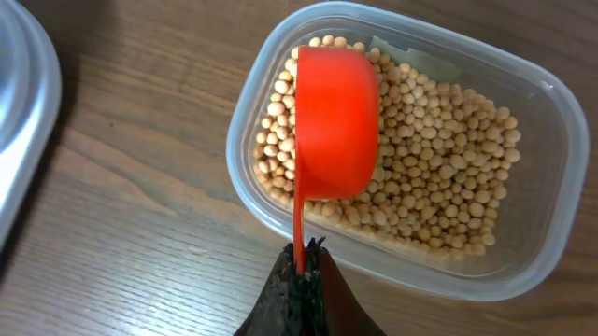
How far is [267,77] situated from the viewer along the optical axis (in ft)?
0.488

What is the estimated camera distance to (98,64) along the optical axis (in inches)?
8.68

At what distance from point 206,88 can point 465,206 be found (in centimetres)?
18.6

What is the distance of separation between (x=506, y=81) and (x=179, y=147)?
0.201 m

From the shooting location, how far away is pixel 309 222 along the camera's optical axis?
14.4 cm

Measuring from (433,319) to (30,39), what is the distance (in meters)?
0.325

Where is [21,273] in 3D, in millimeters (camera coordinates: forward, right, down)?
(206, -188, 73)

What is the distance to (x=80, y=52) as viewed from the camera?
222mm

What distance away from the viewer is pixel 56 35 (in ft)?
0.732

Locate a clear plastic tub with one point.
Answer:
[561,140]

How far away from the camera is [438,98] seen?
167 millimetres

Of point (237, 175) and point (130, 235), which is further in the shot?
point (130, 235)

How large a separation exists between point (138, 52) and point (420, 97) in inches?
7.79

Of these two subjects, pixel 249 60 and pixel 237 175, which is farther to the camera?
pixel 249 60

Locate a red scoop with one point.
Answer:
(337,121)

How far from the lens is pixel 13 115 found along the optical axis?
185mm

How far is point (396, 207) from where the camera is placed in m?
0.172

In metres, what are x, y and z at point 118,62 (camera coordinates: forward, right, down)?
(0.221, -0.130, -0.077)

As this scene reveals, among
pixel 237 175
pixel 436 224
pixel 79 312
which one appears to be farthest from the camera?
pixel 79 312
